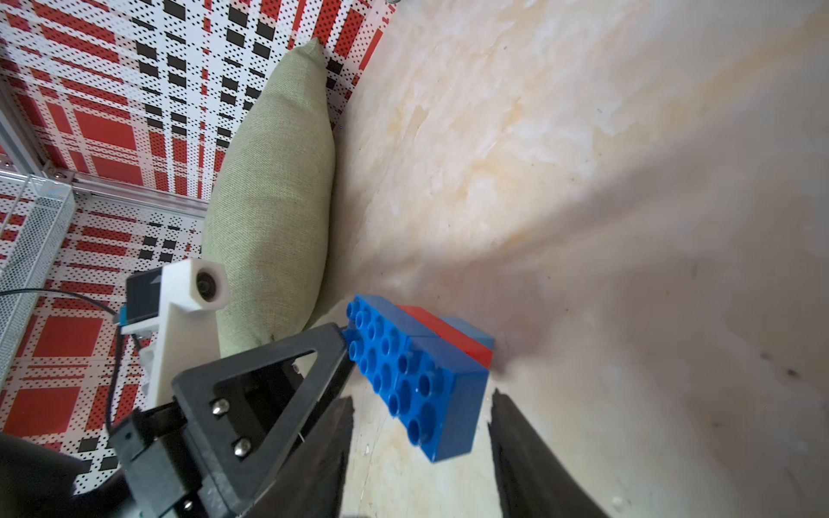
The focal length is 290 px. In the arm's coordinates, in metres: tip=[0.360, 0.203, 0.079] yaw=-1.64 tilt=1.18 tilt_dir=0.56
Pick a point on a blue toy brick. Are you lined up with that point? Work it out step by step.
Blue toy brick: at (424, 376)
Spot straight below the gripper: (458, 416)
Error right in the picture ≈ -0.011 m
Error up in the picture ≈ 0.013 m
Picture right, in the arm's axes = (cos(yaw), sin(yaw)) = (cos(-1.64), sin(-1.64)) = (-0.069, -0.998)
Picture up, in the arm's axes = (-sin(yaw), cos(yaw)) = (0.998, -0.069)
Move = error right × picture right + error up × picture up = -0.011 × (-0.069, -0.998) + 0.013 × (0.998, -0.069) = (0.014, 0.010) m
Target = tip + move = (0.360, 0.203) + (0.014, 0.010) = (0.374, 0.213) m
Distance to move = √(0.014² + 0.010²) = 0.017 m
Lined up (within 0.02 m)? 0.017 < 0.02, so yes
